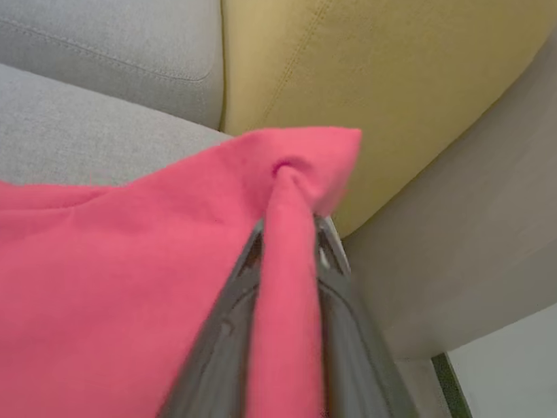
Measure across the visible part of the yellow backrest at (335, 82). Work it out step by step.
Actual size ≈ 38.5 cm
Edge pixels: (224, 82), (513, 82)
Size in the image = 513 − 224 = 289 px
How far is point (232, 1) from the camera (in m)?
0.608
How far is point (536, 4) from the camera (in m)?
0.353
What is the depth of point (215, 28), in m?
0.541
